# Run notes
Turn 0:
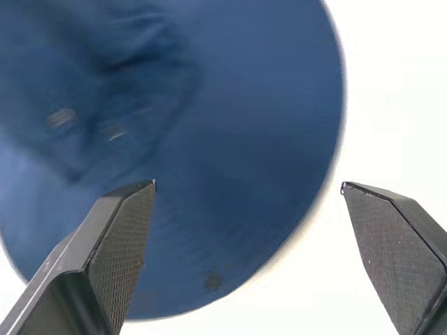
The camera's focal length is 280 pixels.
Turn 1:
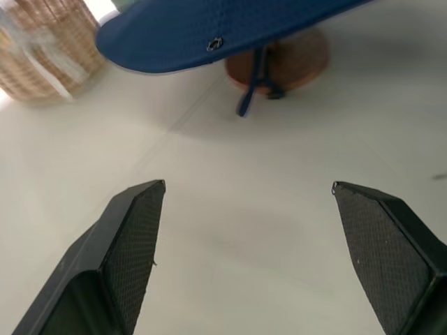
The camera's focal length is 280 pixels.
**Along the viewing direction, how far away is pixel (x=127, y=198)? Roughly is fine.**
8 centimeters

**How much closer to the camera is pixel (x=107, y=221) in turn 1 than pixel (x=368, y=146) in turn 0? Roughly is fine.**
11 centimeters

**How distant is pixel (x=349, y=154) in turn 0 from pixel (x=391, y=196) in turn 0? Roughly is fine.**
11 centimeters

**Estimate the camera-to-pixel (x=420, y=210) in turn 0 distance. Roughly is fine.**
7 centimeters

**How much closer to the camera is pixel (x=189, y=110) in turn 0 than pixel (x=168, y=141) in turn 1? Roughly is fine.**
15 centimeters

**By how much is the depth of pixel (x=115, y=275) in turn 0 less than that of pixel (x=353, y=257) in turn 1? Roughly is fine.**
2 centimeters

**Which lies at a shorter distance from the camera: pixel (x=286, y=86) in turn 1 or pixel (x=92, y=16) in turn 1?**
pixel (x=286, y=86) in turn 1

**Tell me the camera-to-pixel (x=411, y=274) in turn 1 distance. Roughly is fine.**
6 centimeters

